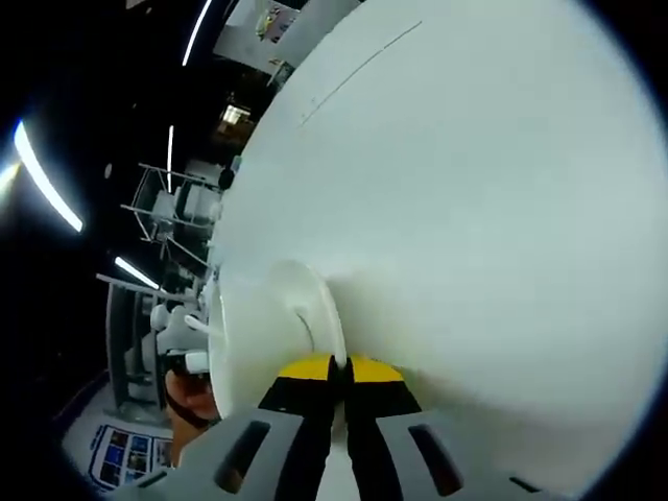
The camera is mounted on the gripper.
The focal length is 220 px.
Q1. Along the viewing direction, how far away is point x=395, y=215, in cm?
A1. 14.8 centimetres

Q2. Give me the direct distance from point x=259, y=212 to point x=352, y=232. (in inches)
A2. 12.3 inches

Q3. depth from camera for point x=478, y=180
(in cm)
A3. 10.1 centimetres

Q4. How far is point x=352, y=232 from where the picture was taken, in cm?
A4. 18.1 centimetres

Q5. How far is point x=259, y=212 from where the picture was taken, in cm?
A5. 43.2 centimetres

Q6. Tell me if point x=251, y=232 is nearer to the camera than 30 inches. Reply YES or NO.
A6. YES

